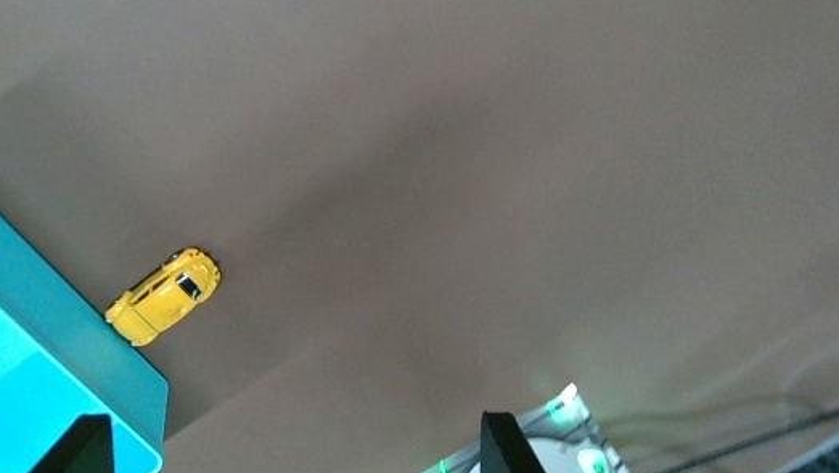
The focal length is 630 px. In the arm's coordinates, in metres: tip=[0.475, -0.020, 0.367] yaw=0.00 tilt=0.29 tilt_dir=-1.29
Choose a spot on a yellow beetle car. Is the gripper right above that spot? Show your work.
Yellow beetle car: at (188, 279)
Spot straight below the gripper: (286, 103)
Gap right in the image ≈ -0.089 m
Gap up in the image ≈ -0.141 m
Image right, in the arm's axes = (cos(yaw), sin(yaw)) = (cos(0.00), sin(0.00)) = (1.000, 0.000)
Image up, in the arm's axes = (-sin(yaw), cos(yaw)) = (0.000, 1.000)
Move = gap right × image right + gap up × image up = -0.089 × (1.000, 0.000) + (-0.141) × (0.000, 1.000) = (-0.089, -0.141) m
Target = tip + move = (0.475, -0.020) + (-0.089, -0.141) = (0.386, -0.161) m
Distance to move = √((-0.089)² + (-0.141)²) = 0.167 m
Lined up (within 0.02 m)? 0.167 ≥ 0.02, so no
